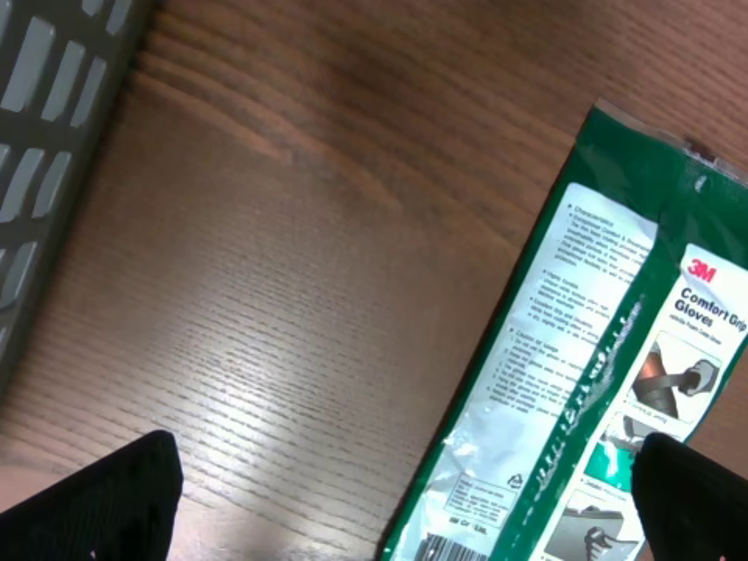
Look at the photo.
Question: hmm, the long green pack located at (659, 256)... left of my hand or right?
Answer: right

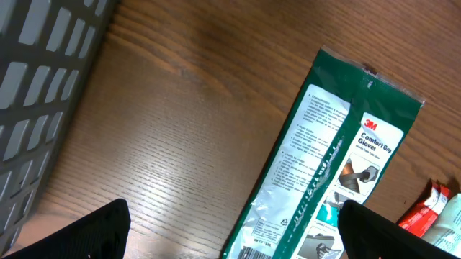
Question: hmm, the teal pack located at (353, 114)... left of my hand or right?
Answer: right

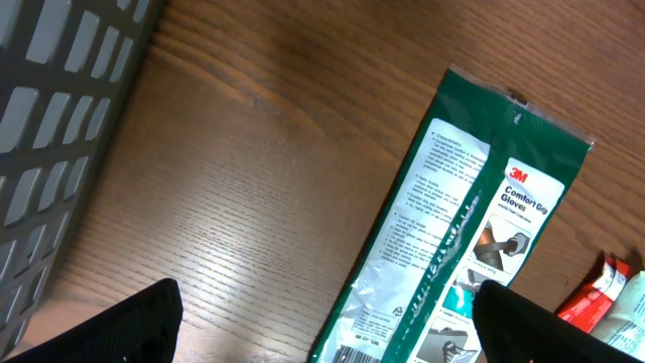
Question: hmm, the teal pack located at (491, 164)... left of my hand or right?
Answer: right

